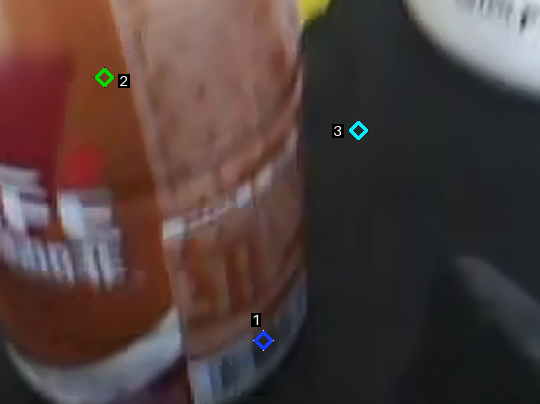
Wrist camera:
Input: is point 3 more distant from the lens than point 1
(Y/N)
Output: Y
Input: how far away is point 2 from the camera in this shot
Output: 4.3 inches
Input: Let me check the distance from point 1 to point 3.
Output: 2.6 inches
